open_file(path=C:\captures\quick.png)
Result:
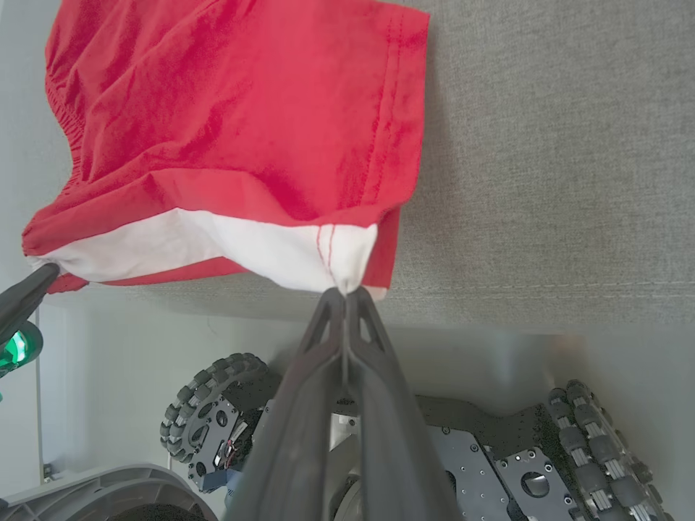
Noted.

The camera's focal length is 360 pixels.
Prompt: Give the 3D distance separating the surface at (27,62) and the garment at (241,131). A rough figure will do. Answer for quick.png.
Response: 331 mm.

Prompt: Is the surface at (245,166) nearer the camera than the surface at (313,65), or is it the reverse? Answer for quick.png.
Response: The surface at (313,65).

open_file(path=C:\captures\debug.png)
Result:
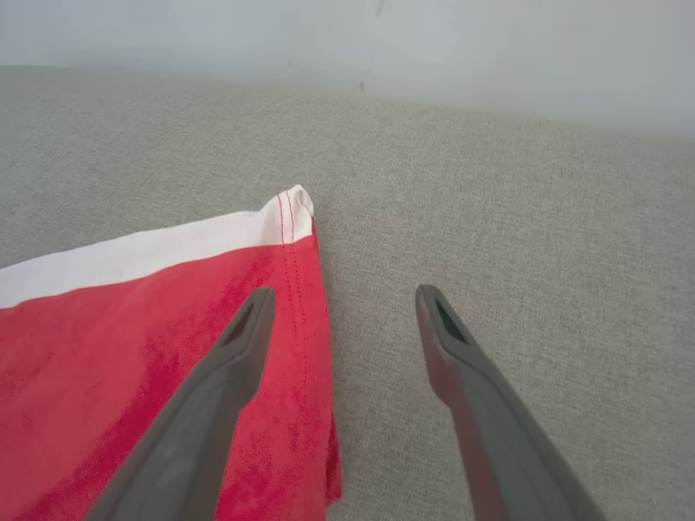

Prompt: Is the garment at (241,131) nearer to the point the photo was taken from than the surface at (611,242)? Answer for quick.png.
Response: No.

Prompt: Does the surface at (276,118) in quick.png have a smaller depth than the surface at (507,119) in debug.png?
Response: Yes.

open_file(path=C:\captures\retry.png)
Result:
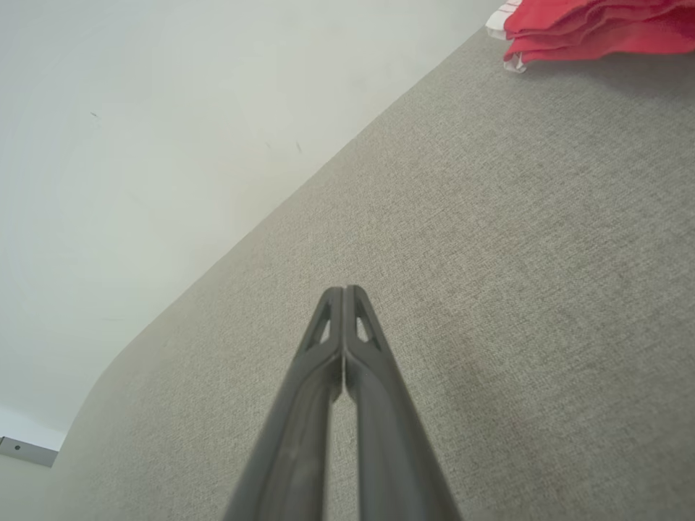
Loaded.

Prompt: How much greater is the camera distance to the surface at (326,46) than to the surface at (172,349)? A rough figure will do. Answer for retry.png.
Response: 142 mm.

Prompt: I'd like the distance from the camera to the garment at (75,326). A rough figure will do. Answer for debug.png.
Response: 196 mm.

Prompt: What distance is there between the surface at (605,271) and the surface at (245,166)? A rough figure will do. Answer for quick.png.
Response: 195 mm.

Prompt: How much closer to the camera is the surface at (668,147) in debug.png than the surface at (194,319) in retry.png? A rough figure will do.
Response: 167 mm.

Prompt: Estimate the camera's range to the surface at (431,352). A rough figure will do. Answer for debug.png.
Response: 89 mm.

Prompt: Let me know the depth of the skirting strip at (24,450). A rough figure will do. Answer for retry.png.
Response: 959 mm.

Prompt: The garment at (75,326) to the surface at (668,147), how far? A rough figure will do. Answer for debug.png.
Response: 394 mm.

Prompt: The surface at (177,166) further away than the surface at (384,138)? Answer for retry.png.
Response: Yes.

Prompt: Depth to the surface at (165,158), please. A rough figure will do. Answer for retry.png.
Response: 609 mm.

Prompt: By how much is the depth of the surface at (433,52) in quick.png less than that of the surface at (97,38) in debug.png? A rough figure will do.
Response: 343 mm.

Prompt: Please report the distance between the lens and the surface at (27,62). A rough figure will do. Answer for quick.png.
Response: 367 mm.

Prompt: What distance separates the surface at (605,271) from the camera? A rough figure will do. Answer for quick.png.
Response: 154 mm.

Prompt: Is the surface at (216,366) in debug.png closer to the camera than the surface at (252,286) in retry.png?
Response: Yes.

